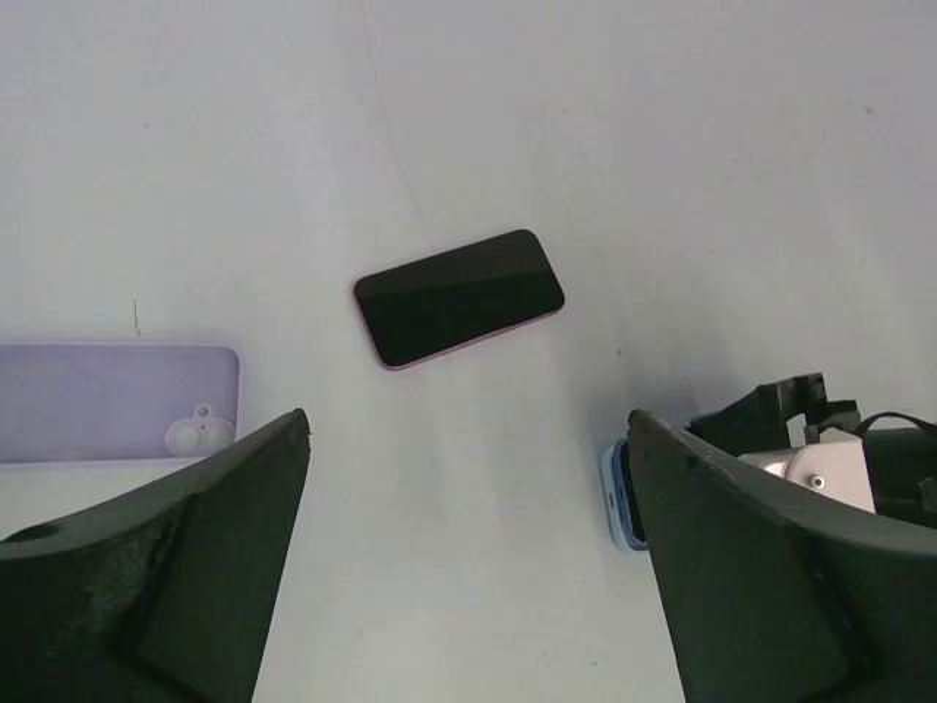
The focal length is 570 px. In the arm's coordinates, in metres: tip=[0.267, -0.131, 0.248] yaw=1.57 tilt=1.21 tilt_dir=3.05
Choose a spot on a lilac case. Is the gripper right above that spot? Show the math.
Lilac case: at (76, 402)
Where the gripper would land: (390, 498)
Offset right in the picture ≈ -0.191 m
Offset up in the picture ≈ 0.054 m
Picture right, in the arm's axes = (cos(yaw), sin(yaw)) = (cos(1.57), sin(1.57)) = (0.001, 1.000)
Picture up, in the arm's axes = (-sin(yaw), cos(yaw)) = (-1.000, 0.001)
Move = offset right × picture right + offset up × picture up = -0.191 × (0.001, 1.000) + 0.054 × (-1.000, 0.001) = (-0.054, -0.191) m
Target = tip + move = (0.267, -0.131) + (-0.054, -0.191) = (0.213, -0.322) m
Distance to move = √((-0.054)² + (-0.191)²) = 0.198 m
Lined up (within 0.02 m)? 0.198 ≥ 0.02, so no
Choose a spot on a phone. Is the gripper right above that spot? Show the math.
Phone: at (425, 308)
Where the gripper would land: (390, 498)
Offset right in the picture ≈ 0.020 m
Offset up in the picture ≈ 0.131 m
Picture right, in the arm's axes = (cos(yaw), sin(yaw)) = (cos(1.57), sin(1.57)) = (0.001, 1.000)
Picture up, in the arm's axes = (-sin(yaw), cos(yaw)) = (-1.000, 0.001)
Move = offset right × picture right + offset up × picture up = 0.020 × (0.001, 1.000) + 0.131 × (-1.000, 0.001) = (-0.131, 0.020) m
Target = tip + move = (0.267, -0.131) + (-0.131, 0.020) = (0.136, -0.111) m
Distance to move = √((-0.131)² + 0.020²) = 0.133 m
Lined up (within 0.02 m)? 0.133 ≥ 0.02, so no
